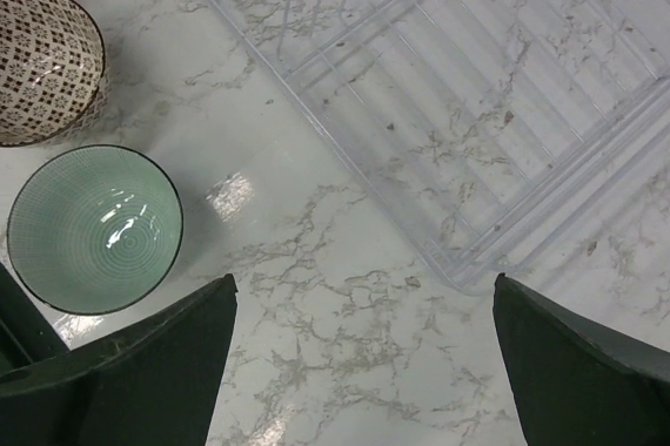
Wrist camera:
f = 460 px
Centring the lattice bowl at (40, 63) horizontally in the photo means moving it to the right.
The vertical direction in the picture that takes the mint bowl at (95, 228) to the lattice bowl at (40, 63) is up.
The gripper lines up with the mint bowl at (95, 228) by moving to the left.
